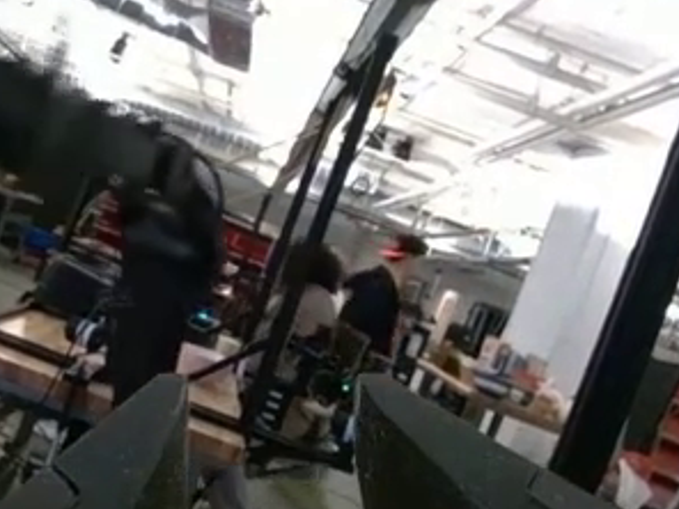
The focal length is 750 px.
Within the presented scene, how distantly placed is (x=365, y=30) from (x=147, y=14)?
8.714ft

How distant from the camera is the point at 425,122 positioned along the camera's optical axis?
563.3cm

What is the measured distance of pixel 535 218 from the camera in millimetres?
5494

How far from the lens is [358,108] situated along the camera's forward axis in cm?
181.3

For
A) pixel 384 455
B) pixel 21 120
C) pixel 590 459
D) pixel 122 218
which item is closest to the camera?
pixel 384 455

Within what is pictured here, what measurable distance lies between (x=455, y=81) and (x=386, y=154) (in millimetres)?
1051

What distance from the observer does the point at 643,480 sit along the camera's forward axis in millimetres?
5458

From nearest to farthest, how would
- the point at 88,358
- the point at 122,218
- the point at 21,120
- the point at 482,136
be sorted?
the point at 21,120 → the point at 122,218 → the point at 88,358 → the point at 482,136

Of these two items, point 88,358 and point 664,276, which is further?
point 88,358

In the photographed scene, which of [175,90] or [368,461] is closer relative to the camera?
[368,461]

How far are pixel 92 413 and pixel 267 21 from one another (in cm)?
366.2

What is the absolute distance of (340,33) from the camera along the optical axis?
4.698 metres

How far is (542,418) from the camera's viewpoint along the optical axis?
3.876 metres

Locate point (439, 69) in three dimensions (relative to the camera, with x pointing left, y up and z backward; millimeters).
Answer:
(-593, 1143, -4812)

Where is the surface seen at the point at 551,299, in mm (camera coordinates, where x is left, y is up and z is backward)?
(-1333, -293, -5059)

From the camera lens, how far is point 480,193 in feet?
18.624

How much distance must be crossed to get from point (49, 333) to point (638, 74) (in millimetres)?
3488

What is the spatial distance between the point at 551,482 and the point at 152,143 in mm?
460

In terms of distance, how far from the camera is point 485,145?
18.432ft

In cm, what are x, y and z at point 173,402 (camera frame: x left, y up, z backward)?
(2.1, -1.8, -9.0)

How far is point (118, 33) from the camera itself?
525.5 cm

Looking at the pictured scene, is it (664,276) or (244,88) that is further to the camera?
(244,88)
